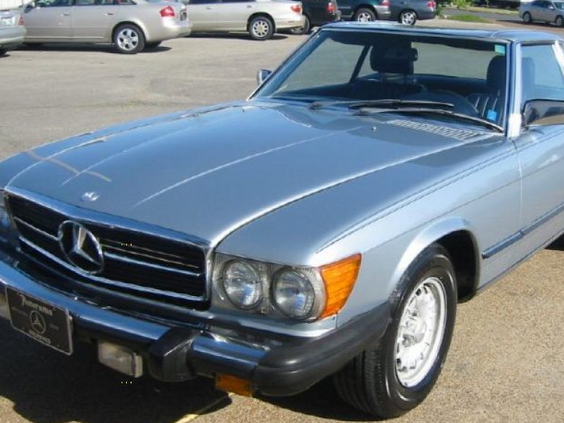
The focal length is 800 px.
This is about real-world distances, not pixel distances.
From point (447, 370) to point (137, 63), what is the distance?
524 inches

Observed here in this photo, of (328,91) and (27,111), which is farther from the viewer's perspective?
(27,111)

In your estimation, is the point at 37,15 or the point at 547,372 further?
the point at 37,15

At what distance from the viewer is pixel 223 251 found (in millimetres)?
2848

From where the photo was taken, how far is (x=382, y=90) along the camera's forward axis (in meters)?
4.62

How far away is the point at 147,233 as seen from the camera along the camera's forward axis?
9.73 ft

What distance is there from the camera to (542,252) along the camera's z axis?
5.70m

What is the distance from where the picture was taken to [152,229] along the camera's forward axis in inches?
117

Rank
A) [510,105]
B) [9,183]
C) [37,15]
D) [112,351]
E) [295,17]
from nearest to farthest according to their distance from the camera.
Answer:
[112,351] → [9,183] → [510,105] → [37,15] → [295,17]

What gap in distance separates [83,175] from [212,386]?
1114 mm

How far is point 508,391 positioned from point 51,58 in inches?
591

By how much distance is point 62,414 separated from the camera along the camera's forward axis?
3.41 m

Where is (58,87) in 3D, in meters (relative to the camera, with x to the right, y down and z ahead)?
(-3.49, -1.93, 12.59)

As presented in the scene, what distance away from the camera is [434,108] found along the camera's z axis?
438 centimetres

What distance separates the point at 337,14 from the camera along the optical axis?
80.4 feet

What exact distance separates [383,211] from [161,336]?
3.14ft

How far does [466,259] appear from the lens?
3.78 metres

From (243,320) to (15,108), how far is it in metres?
8.56

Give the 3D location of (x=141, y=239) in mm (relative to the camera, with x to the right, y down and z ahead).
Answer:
(-522, 104, 2995)

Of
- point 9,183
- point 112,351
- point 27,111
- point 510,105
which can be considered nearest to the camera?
point 112,351

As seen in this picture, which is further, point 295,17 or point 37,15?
point 295,17

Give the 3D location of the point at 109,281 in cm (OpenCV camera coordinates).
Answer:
(-66, 27, 312)

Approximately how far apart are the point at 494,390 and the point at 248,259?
157 cm
